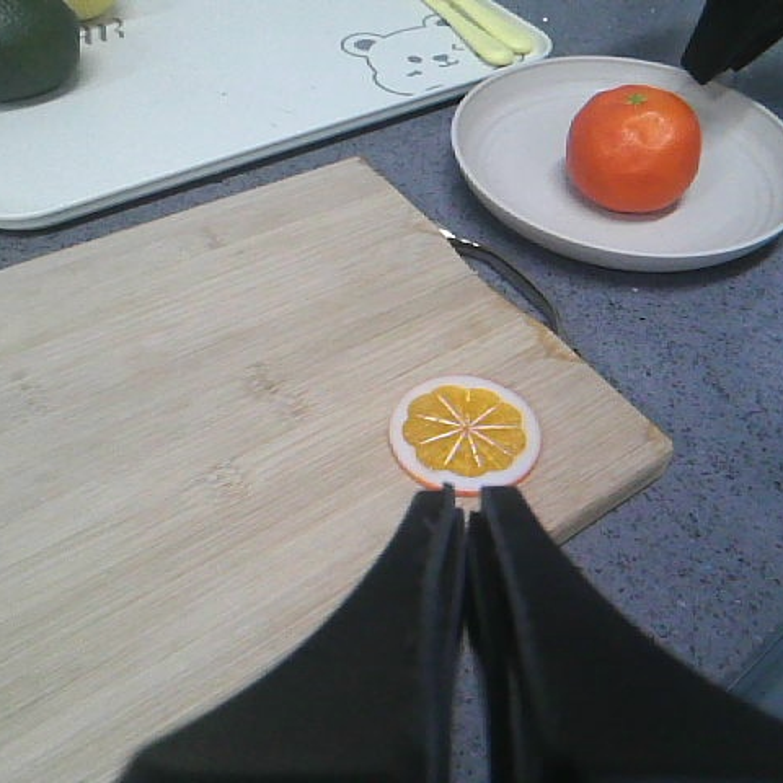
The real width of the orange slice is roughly 5.7cm.
